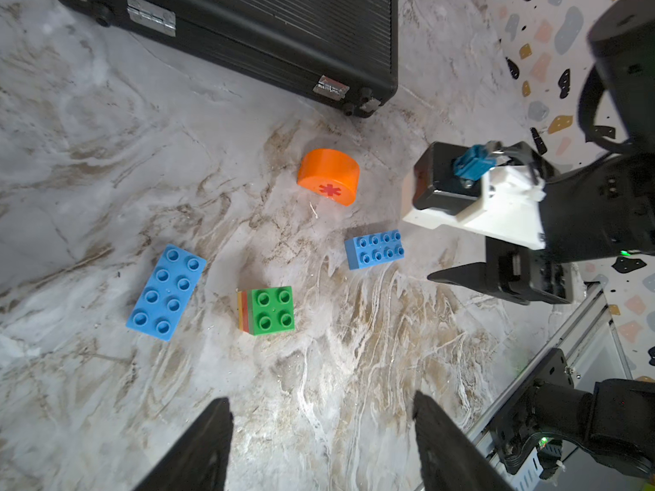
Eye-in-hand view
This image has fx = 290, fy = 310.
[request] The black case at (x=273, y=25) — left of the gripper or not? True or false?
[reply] True.
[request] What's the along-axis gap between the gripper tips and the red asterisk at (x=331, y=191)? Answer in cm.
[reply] 23.6 cm.
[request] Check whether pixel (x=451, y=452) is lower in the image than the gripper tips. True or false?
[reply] True.
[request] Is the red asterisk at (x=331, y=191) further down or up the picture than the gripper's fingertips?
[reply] Up.
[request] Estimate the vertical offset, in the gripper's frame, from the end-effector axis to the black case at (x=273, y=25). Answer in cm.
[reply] Up by 13.5 cm.
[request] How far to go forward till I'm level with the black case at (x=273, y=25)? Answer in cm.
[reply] 23.6 cm.
